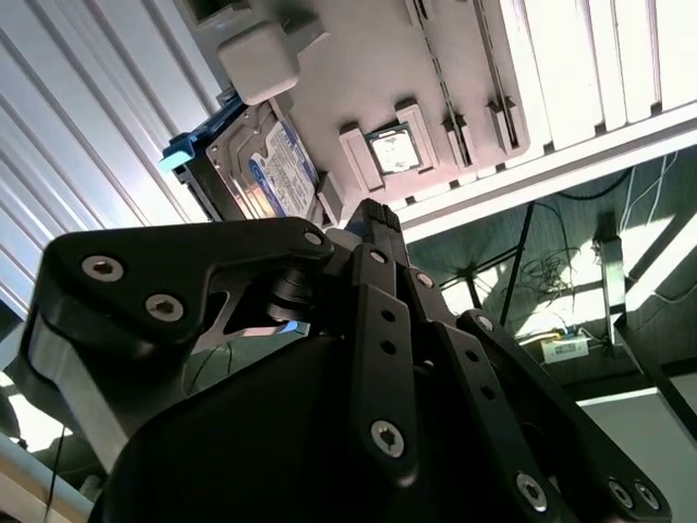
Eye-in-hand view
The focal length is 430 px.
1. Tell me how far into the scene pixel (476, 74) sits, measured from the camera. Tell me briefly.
Pixel (476, 74) sits 31.5 cm from the camera.
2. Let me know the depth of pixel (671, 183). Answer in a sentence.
The estimated depth of pixel (671, 183) from the camera is 123.2 cm.
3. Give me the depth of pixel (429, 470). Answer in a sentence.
Relative to the camera, pixel (429, 470) sits at a depth of 7.2 cm.
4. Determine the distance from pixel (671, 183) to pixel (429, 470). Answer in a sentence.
The actual distance between pixel (671, 183) and pixel (429, 470) is close to 150.5 cm.
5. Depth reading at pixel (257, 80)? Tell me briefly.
The distance from the camera to pixel (257, 80) is 19.6 cm.
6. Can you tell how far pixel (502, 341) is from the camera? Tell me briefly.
Pixel (502, 341) appears at a camera distance of 11.3 cm.
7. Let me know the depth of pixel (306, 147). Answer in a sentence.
From the look of it, pixel (306, 147) is 35.3 cm from the camera.
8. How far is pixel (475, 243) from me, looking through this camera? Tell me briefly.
Looking through the camera, pixel (475, 243) is about 136.1 cm away.
